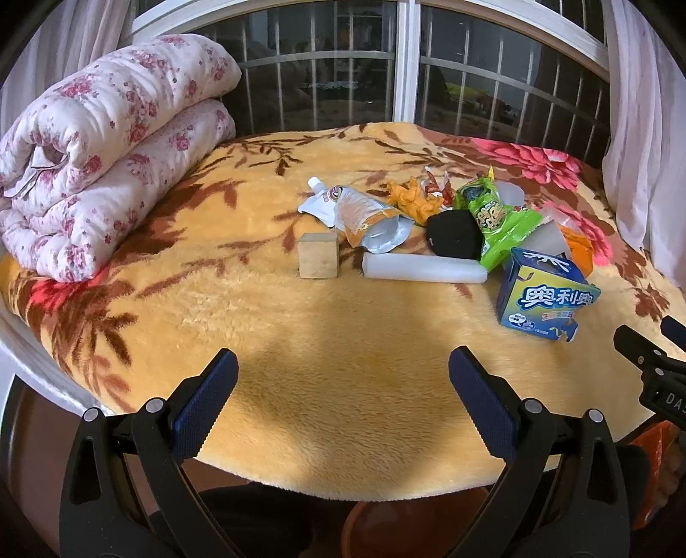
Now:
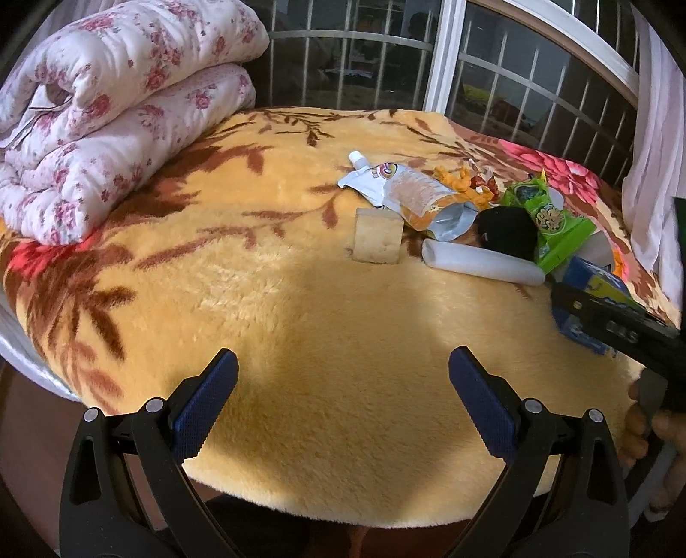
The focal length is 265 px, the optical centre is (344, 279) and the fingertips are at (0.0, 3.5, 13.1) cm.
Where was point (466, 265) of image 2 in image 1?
[399, 273]
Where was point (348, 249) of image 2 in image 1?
[297, 269]
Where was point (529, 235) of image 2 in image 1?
[470, 236]
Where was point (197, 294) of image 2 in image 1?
[180, 314]
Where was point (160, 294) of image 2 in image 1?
[154, 316]
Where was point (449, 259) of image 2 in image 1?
[381, 269]
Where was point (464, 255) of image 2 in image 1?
[398, 264]
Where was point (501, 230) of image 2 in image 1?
[442, 234]
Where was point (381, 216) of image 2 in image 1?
[318, 240]
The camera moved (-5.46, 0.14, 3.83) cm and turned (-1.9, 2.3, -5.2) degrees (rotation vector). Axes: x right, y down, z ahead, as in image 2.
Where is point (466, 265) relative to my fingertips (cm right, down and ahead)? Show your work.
Same point in image 1: (399, 273)
Lens distortion: too large to triangulate
Estimated depth ≈ 18.8 cm
Right of the camera ≈ 9.3 cm
Down from the camera ≈ -1.1 cm
From the fingertips = (right, down, depth) − fingertips = (9.3, -1.1, 18.8) − (0.0, 3.5, 13.1) = (9.3, -4.6, 5.7) cm
Would the fingertips close on that exact spot? no
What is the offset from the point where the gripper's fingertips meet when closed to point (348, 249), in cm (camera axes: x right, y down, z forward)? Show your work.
Same point in image 1: (297, 269)
Lens distortion: small
Without the rotation = (297, 269) rotated by (1.9, -2.3, 5.2) degrees = (287, 255)
Parallax in x = 287 − 348 = -61 px
Pixels from centre = 287 − 344 = -57 px
Depth = (focal length × move right − pixels from centre × move ahead) / parallax = (265 × (-5.46) − (-57) × 3.83) / (-61) = (-1446.9 − (-218.31)) / (-61) = -1228.59 / (-61) = 20.1 cm
Right of the camera = (x − centre x) × depth / focal length = (348 − 344) × 20.1 / 265 = 0.3 cm
Down from the camera = (y − centre y) × depth / focal length = (249 − 279) × 20.1 / 265 = -2.3 cm
From the fingertips = (right, down, depth) − fingertips = (0.3, -2.3, 20.1) − (0.0, 3.5, 13.1) = (0.3, -5.8, 7.0) cm
Would the fingertips close on that exact spot? no
